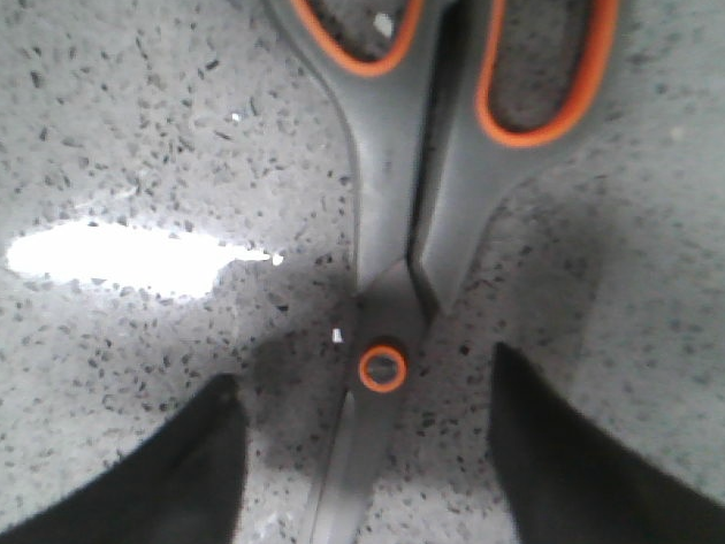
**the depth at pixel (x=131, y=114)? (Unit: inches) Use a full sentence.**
From the lens, pixel (x=131, y=114) is about 4.7 inches away.

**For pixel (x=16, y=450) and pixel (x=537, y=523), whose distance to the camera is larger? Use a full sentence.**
Looking at pixel (x=16, y=450) and pixel (x=537, y=523), the one further back is pixel (x=16, y=450).

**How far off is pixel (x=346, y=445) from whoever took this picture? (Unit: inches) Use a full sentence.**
The z-distance from the camera to pixel (x=346, y=445) is 5.3 inches.

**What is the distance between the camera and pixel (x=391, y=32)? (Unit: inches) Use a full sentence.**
Looking through the camera, pixel (x=391, y=32) is about 4.7 inches away.

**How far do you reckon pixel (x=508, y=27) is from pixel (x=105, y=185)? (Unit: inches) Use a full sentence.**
Taking depth into account, pixel (x=508, y=27) and pixel (x=105, y=185) are 3.7 inches apart.

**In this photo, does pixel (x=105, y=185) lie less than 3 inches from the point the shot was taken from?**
no

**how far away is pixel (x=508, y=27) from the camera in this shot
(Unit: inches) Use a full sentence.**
From the lens, pixel (x=508, y=27) is about 4.8 inches away.

